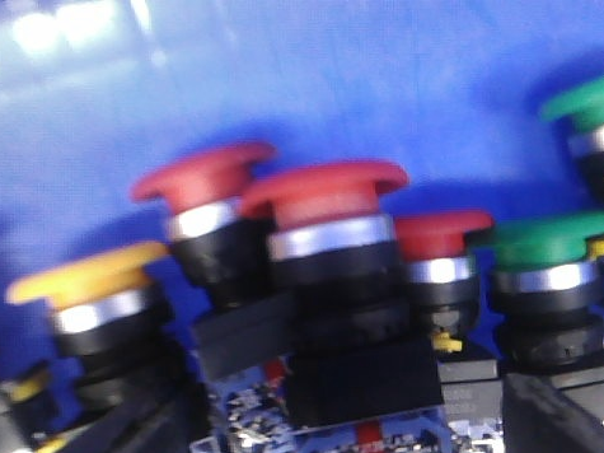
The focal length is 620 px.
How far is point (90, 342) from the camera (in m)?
0.14
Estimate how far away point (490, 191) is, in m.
0.18
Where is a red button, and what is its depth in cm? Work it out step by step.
Location: (215, 174)
Edges: (136, 200), (272, 156)
Size in the image = √((272 - 136)² + (200 - 156)²) = 143 px
Actual size ≈ 3.4 cm
Distance = focal length × actual size / size in the image = 620 × 3.4 / 143 = 14.7 cm
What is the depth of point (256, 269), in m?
0.15
